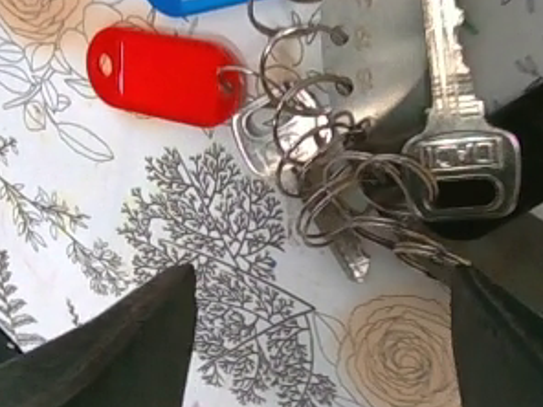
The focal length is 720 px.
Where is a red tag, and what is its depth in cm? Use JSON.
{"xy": [145, 72], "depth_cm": 18.7}
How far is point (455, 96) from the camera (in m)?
0.157
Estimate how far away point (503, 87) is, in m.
0.156
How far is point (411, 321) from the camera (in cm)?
18.2
